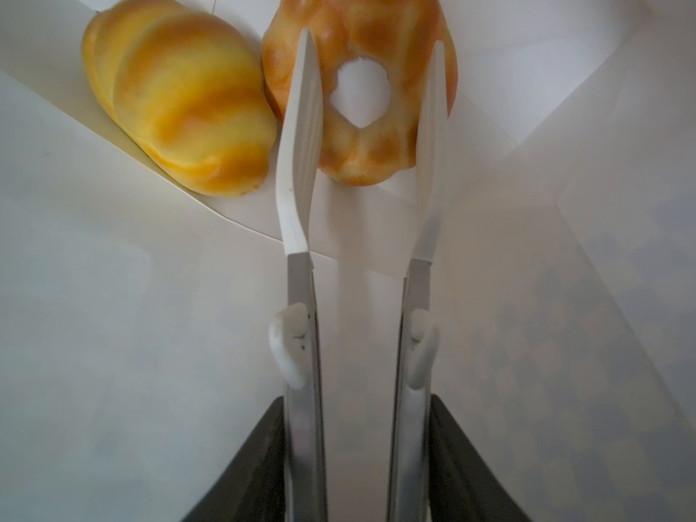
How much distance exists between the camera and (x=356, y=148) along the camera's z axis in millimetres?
149

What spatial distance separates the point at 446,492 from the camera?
72mm

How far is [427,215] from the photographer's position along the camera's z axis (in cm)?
10.1

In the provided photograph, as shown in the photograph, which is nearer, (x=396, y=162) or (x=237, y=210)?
(x=396, y=162)

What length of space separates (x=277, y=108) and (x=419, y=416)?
15.8cm

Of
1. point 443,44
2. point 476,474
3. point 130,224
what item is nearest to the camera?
point 476,474

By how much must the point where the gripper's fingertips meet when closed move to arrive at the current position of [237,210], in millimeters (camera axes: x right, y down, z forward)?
(-75, -79, 99)

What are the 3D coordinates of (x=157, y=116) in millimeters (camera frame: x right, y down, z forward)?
(-88, -63, 136)

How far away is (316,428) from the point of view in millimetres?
75

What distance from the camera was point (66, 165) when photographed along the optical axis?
0.155 meters

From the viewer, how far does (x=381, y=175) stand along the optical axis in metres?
0.156

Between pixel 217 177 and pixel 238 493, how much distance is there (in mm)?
136

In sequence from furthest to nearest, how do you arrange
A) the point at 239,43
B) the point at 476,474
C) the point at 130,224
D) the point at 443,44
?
the point at 130,224
the point at 239,43
the point at 443,44
the point at 476,474

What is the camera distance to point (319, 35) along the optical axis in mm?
123

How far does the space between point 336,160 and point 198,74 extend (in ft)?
0.240

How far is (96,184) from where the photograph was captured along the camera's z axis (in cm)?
16.1

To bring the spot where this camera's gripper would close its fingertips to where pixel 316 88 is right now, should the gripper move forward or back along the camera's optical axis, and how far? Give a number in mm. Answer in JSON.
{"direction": "forward", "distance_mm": 25}

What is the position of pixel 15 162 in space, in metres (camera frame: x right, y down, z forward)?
(-0.164, -0.046, 0.148)

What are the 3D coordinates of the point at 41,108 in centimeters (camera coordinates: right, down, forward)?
(-15.3, -7.2, 14.9)

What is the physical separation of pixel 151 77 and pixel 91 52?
42mm

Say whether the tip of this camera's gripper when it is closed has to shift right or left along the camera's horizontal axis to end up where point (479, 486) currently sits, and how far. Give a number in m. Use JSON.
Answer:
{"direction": "right", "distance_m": 0.025}

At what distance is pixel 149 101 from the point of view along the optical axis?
0.134 metres

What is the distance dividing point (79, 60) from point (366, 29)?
0.149 m

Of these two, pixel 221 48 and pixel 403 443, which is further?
pixel 221 48

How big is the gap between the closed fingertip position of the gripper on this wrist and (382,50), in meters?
0.138

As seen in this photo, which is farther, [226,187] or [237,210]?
[237,210]

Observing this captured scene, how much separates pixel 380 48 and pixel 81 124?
158 mm
